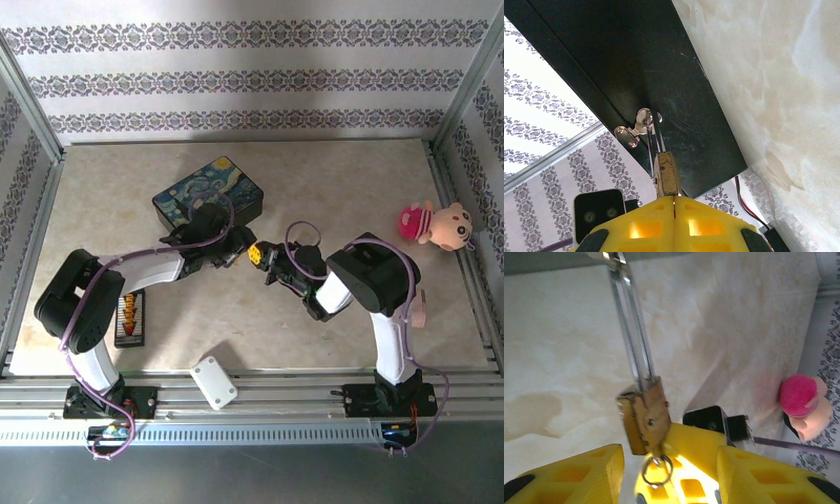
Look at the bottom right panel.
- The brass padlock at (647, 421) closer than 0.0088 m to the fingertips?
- Nope
